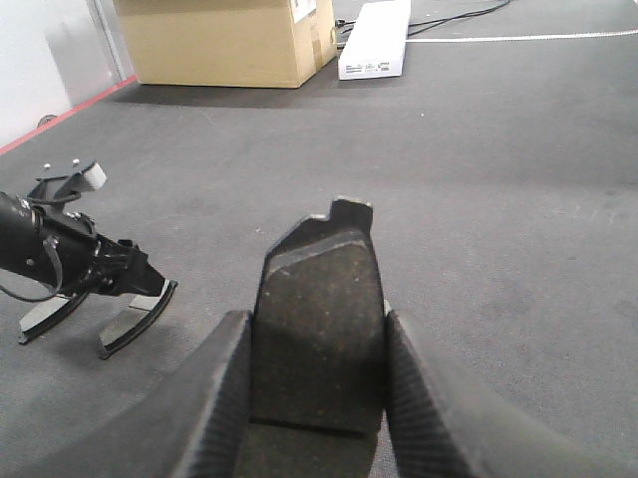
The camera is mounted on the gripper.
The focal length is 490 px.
Measure how far the spot at (248, 168) and the spot at (96, 290) are from each other.
A) 7.4 inches B) 15.5 inches
Answer:
B) 15.5 inches
Measure how far the spot at (437, 453) and the spot at (28, 171) are from each other.
A) 21.5 inches B) 74.4 inches C) 40.0 inches D) 11.5 inches
Answer:
C) 40.0 inches
Measure how far the spot at (66, 235) and the spot at (442, 52) are from each other.
A) 80.9 inches B) 40.6 inches C) 10.2 inches D) 20.3 inches
Answer:
B) 40.6 inches
Say the depth of the spot at (354, 315).
A) 9.5 inches B) 2.1 inches C) 1.0 inches D) 4.5 inches
Answer:
D) 4.5 inches
What depth does the camera see the spot at (28, 171) at?
A) 25.1 inches B) 36.1 inches
Answer:
B) 36.1 inches
